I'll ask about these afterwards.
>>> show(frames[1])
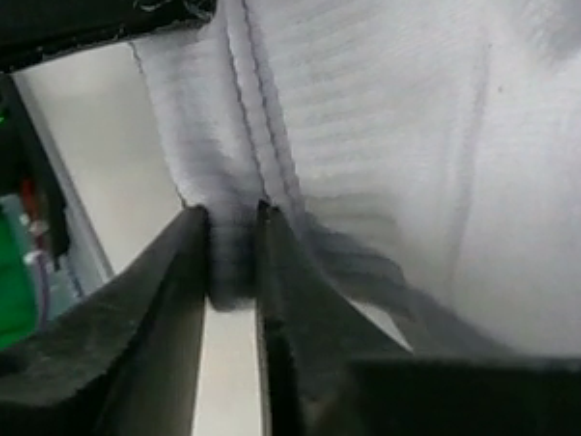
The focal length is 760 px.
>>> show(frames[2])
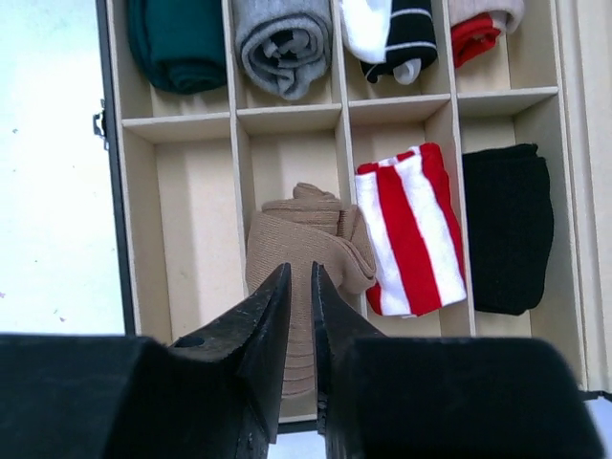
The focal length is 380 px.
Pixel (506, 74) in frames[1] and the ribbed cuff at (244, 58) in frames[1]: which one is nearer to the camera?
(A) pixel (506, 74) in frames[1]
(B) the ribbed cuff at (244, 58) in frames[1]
(A) pixel (506, 74) in frames[1]
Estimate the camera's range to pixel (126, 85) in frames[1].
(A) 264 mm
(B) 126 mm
(A) 264 mm
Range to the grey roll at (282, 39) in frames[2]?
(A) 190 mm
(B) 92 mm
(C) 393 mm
(A) 190 mm
